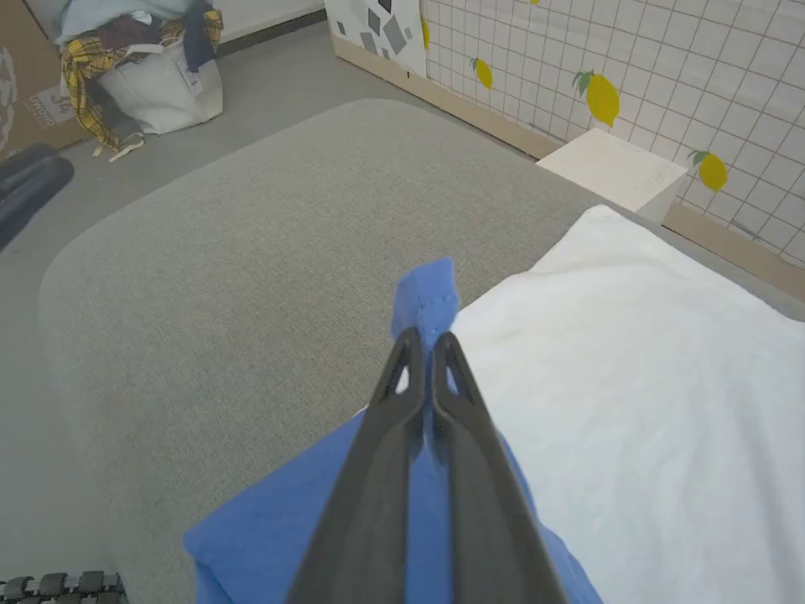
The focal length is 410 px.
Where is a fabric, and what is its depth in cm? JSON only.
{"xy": [207, 380], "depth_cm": 32.5}
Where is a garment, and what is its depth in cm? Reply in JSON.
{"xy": [245, 544], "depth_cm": 23.8}
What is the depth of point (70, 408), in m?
0.32
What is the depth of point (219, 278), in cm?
39.1
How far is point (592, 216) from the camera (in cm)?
39.1
